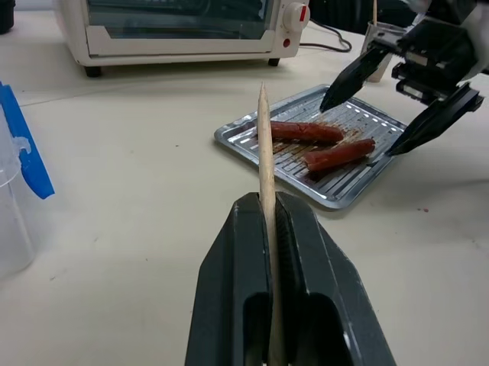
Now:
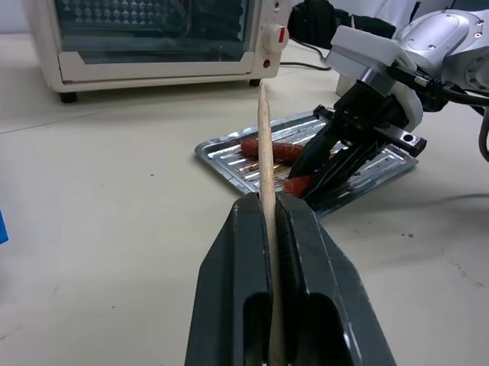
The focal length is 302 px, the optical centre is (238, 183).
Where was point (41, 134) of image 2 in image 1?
[70, 106]
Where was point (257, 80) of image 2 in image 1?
[276, 59]
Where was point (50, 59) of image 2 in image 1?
[79, 33]
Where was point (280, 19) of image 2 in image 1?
out of view
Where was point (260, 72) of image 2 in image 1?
[280, 52]
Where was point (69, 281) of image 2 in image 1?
[105, 237]
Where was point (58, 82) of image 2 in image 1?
[85, 56]
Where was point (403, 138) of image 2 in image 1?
moved
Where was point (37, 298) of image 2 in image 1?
[78, 250]
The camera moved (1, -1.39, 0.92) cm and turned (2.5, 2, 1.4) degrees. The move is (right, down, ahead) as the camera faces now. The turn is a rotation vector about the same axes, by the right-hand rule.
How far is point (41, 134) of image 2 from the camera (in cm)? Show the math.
Same point in image 1: (70, 106)
Lens distortion: small
Without the rotation = (70, 106) rotated by (-2.5, -2, -1.4) degrees = (56, 123)
Shift in x = 56 - 41 = 15 px
Pixels from centre = 56 - 238 = -182 px
Depth = (focal length * move right - pixels from centre * move ahead) / shift = (302 * 1 - (-182) * 0.92) / 15 = (302 - (-167.44)) / 15 = 469.44 / 15 = 31.3 cm
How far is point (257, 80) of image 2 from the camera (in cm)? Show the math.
Same point in image 1: (276, 59)
Lens distortion: small
Without the rotation = (276, 59) rotated by (-2.5, -2, -1.4) degrees = (262, 74)
Shift in y = 74 - 80 = -6 px, too small to triangulate
Depth by eye: about 51.0 cm
